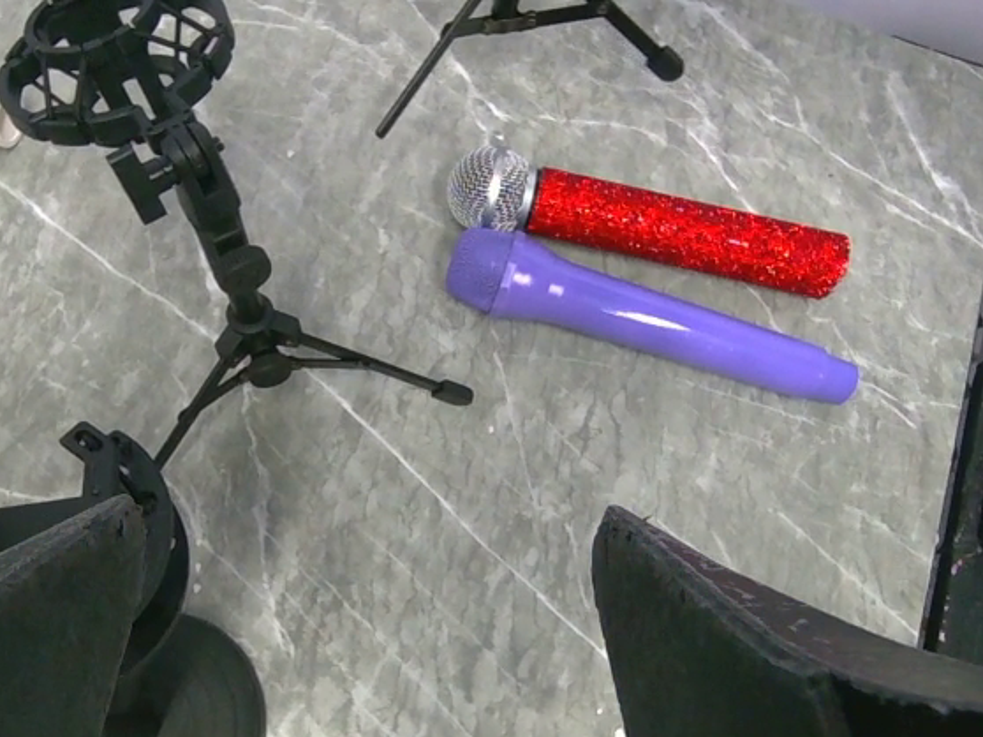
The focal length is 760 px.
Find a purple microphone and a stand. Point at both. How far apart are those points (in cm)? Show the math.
Purple microphone: at (513, 277), depth ≈ 41.1 cm
Stand: at (668, 71), depth ≈ 51.5 cm
Offset in the image plane ≈ 20.2 cm
Depth offset = 51.5 - 41.1 = 10.4 cm
Distance = √(offset in the image plane² + depth offset²) = √(20.2² + 10.4²) = 22.7 cm
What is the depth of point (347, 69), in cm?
50.6
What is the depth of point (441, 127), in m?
0.493
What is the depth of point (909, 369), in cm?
45.0
